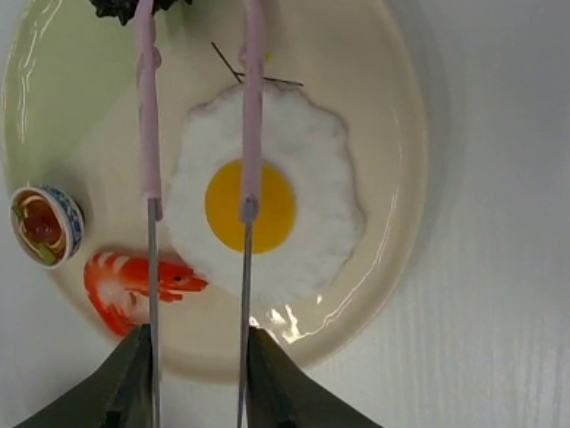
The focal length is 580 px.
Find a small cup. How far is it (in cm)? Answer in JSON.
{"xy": [46, 213], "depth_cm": 27.5}
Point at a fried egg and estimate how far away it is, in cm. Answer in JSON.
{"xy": [309, 224], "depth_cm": 22.8}
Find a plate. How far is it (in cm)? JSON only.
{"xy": [336, 37], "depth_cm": 20.9}
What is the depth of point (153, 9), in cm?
22.2
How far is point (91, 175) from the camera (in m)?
0.282
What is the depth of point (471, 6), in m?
0.191
